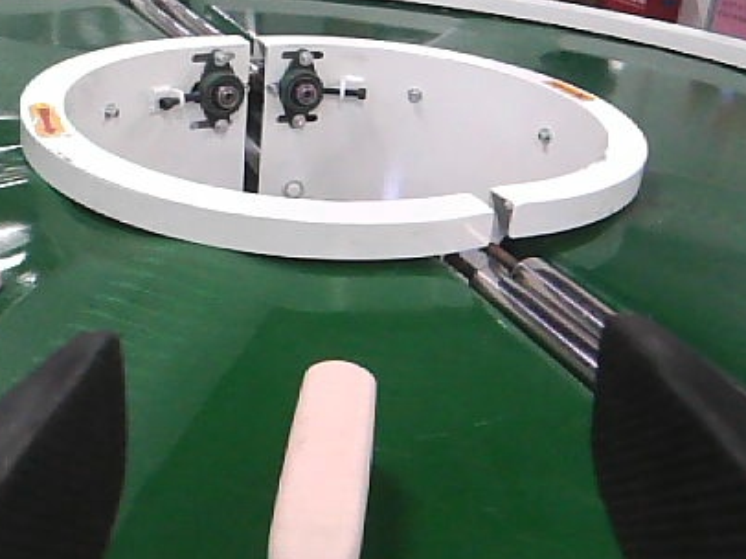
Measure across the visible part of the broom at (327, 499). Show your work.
Real size ≈ 3.7 cm
Edges: (279, 492), (366, 505)
Size in the image = √((366 - 279)² + (505 - 492)²) = 88 px
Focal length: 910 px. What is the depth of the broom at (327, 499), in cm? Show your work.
Distance = focal length · real size / size in the image = 910 · 3.7 / 88 = 38.3 cm
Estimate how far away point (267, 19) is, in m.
1.497
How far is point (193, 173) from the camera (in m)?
1.151
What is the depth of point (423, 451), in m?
0.503
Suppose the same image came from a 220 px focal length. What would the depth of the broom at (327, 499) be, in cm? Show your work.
Distance = focal length · real size / size in the image = 220 · 3.7 / 88 = 9.2 cm
